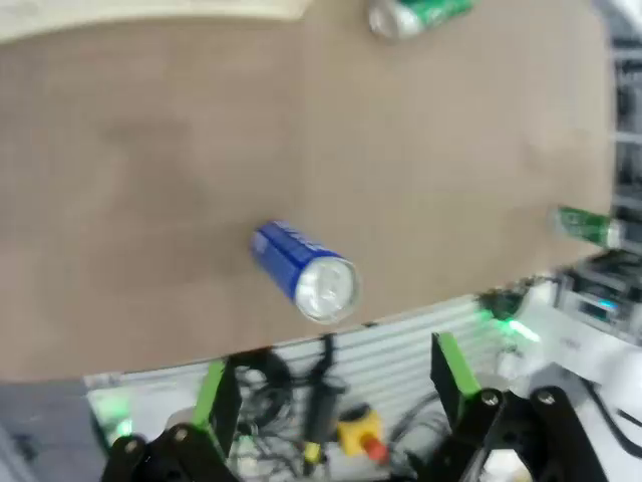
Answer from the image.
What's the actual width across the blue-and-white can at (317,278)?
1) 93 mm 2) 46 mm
2)

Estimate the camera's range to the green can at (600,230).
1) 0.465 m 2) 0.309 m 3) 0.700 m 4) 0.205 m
1)

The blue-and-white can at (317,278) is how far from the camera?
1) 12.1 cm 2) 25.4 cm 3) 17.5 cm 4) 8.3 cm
2)

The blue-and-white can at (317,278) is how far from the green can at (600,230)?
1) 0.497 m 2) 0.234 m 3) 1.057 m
1)

